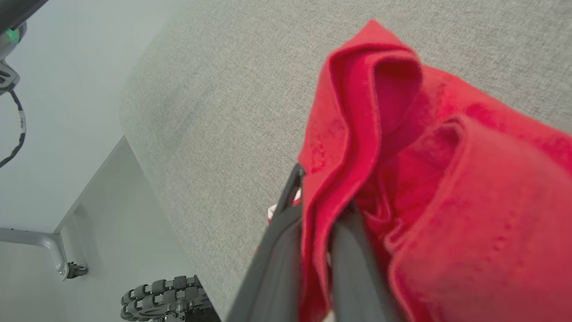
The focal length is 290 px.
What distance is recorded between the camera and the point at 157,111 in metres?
0.37

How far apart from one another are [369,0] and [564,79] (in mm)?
147

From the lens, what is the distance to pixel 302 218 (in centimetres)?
7.6

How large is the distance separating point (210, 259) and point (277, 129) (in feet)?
0.40

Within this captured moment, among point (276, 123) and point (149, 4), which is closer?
point (276, 123)

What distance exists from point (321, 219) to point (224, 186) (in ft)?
0.61

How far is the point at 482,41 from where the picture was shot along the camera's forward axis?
159 millimetres

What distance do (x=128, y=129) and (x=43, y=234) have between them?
106.5 cm

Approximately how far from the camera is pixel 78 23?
798mm

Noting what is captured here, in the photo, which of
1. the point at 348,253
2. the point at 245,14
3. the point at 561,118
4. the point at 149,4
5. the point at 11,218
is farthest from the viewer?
the point at 11,218

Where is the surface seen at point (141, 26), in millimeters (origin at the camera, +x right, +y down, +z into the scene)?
(-451, -420, 890)

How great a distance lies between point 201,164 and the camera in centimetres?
28.3

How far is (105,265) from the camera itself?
105.9cm

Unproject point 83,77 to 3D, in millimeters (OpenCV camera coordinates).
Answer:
(-613, -255, 881)

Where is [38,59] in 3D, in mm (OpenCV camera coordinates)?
(-684, -280, 796)

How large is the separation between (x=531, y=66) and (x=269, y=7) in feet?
0.81

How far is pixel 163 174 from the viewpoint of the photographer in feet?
1.08

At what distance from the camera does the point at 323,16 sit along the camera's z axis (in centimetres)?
24.4

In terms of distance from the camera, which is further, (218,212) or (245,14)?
(245,14)

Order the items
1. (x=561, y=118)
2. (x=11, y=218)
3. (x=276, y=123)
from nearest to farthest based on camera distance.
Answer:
(x=561, y=118)
(x=276, y=123)
(x=11, y=218)

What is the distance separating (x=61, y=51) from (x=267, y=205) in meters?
0.93

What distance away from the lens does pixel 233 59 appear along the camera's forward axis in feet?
0.99

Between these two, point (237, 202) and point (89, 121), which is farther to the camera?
point (89, 121)
